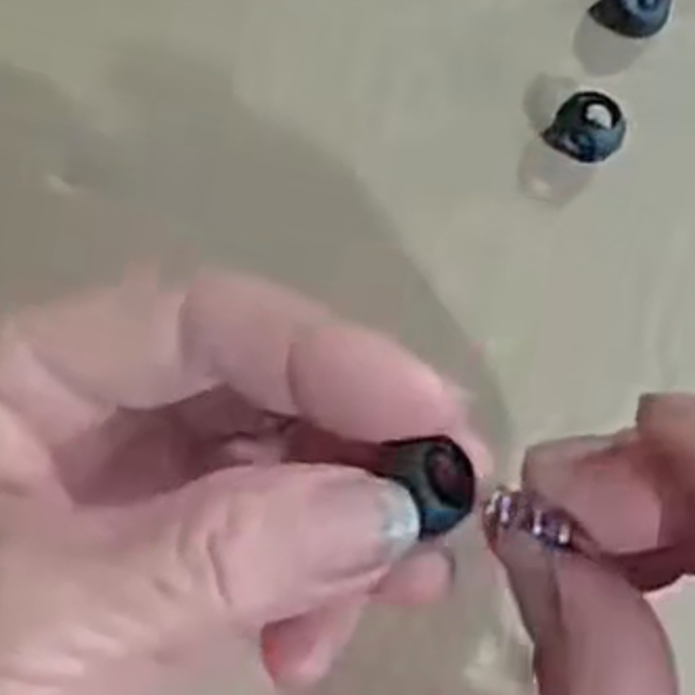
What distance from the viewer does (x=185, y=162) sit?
0.31 m

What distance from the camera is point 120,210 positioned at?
1.026 feet

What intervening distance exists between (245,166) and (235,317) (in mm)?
124

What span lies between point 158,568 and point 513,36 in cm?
17.8

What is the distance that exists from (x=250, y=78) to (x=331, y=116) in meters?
0.02

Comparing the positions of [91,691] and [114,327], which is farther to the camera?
[91,691]

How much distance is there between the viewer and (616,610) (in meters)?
0.19

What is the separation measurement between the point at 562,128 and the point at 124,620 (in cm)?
16.7

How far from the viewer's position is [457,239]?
0.31 metres

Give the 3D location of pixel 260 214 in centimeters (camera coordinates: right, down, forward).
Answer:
(-2.0, -3.1, 31.5)

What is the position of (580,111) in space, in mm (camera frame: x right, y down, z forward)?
(52, -53, 305)

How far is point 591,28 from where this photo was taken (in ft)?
1.03

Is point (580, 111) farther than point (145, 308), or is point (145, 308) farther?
point (580, 111)

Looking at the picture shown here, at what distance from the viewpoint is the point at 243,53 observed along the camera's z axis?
31.7 cm

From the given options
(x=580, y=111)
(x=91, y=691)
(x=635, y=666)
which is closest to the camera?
(x=635, y=666)

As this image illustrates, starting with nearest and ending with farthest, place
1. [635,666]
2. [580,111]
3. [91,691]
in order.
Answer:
1. [635,666]
2. [91,691]
3. [580,111]

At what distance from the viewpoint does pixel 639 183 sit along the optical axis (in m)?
0.31

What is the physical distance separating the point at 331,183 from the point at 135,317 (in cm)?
12.1

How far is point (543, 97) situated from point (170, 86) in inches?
3.38

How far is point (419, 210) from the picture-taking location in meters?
0.32

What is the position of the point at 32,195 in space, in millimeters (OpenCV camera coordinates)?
(-71, -34, 311)

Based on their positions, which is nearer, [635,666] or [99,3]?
[635,666]

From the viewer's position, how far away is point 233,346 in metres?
0.20
